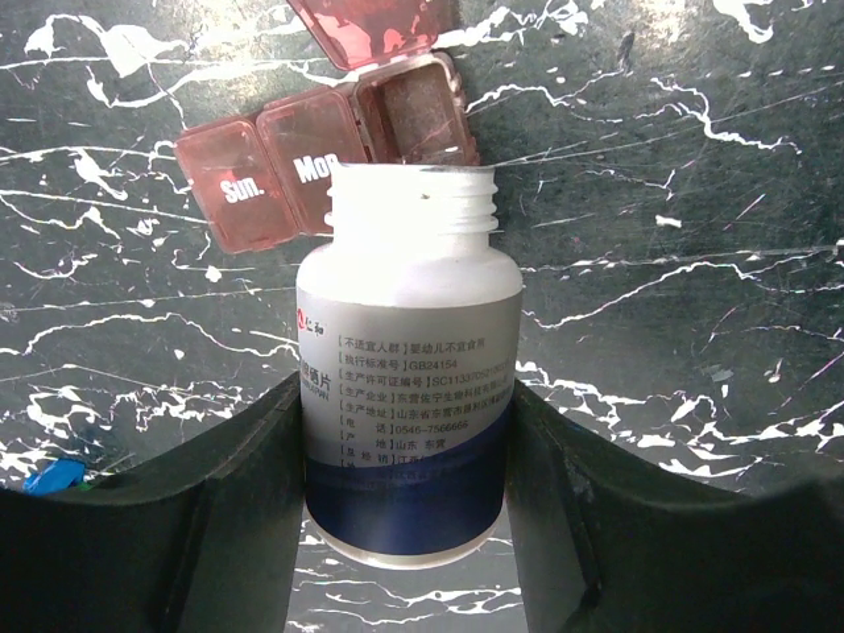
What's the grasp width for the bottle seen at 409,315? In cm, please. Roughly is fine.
4 centimeters.
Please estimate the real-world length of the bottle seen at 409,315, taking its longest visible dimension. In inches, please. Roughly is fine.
3 inches.
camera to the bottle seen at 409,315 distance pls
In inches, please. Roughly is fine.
4 inches.
